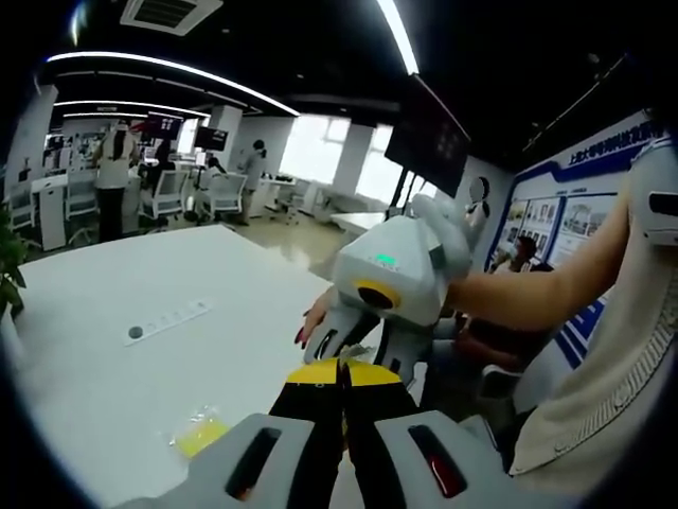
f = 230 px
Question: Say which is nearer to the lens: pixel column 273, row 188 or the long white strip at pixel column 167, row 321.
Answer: The long white strip at pixel column 167, row 321.

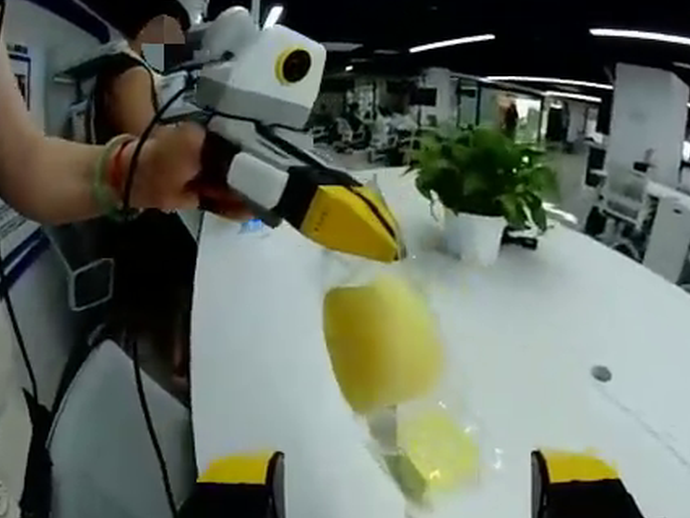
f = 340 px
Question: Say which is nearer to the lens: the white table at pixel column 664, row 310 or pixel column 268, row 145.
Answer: Pixel column 268, row 145.

